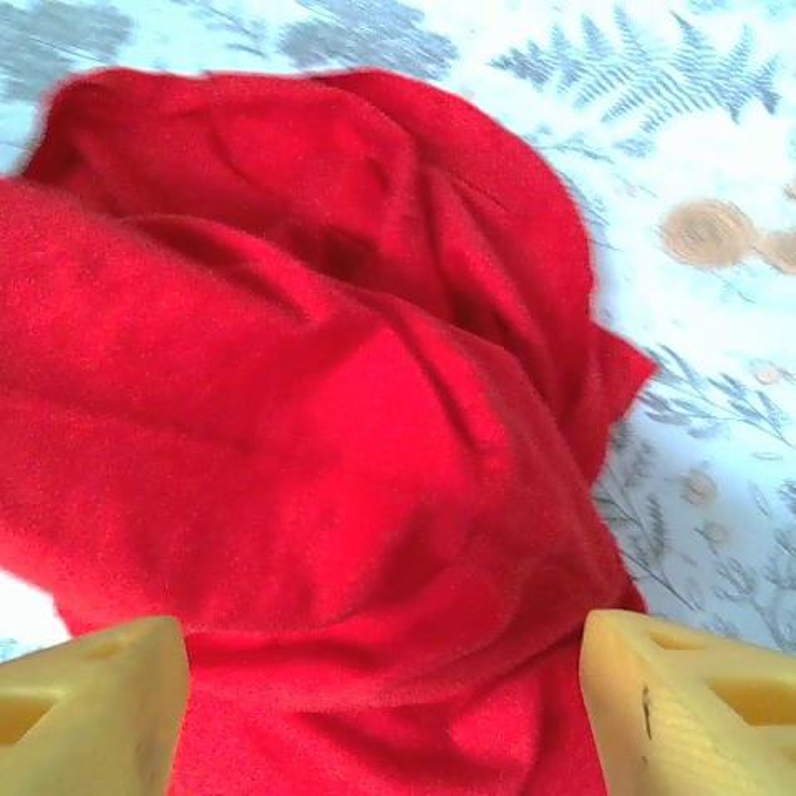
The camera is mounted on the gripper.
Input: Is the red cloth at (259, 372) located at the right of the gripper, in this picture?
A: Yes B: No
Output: B
